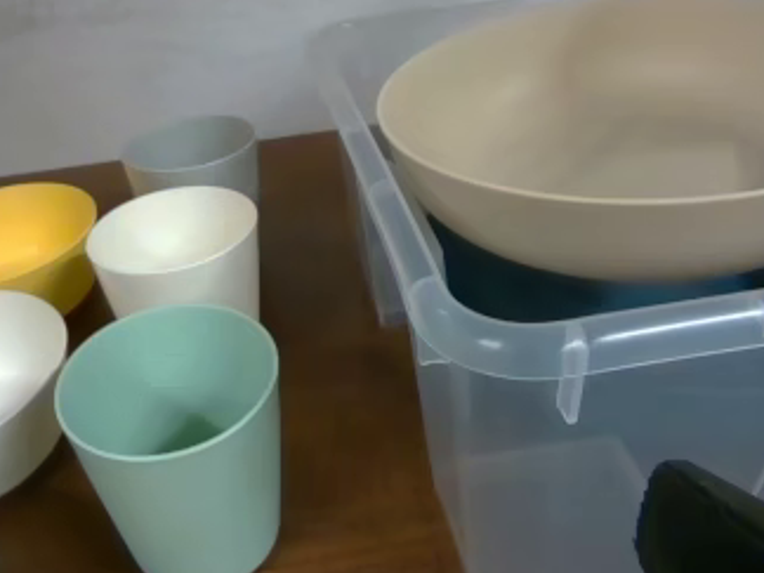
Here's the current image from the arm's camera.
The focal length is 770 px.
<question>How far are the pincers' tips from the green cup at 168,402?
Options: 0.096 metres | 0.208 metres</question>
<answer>0.208 metres</answer>
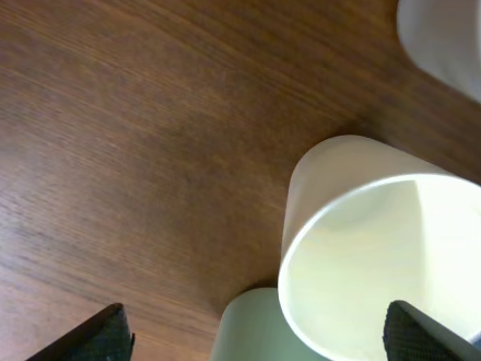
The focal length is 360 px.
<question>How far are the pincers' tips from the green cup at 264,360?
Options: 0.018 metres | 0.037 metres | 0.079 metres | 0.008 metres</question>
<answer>0.079 metres</answer>
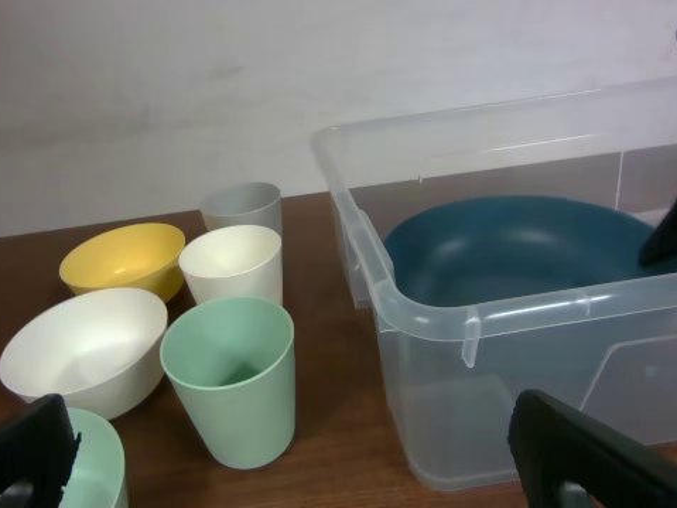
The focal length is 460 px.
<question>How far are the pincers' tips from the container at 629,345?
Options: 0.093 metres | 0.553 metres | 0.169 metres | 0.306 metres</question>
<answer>0.169 metres</answer>
